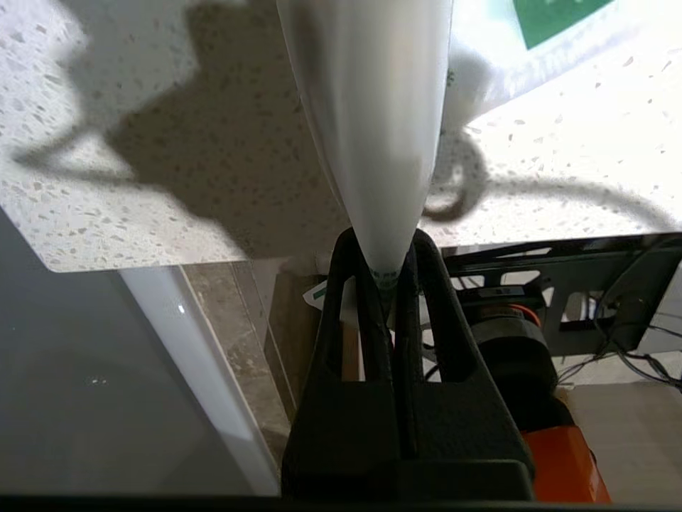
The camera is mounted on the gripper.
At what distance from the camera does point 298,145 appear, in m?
0.184 m
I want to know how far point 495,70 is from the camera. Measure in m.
0.163 m
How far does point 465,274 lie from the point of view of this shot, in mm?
415 mm
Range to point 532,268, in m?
0.407 m
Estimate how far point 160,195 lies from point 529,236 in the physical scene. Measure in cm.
16.7 cm
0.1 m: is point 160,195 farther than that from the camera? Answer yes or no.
yes
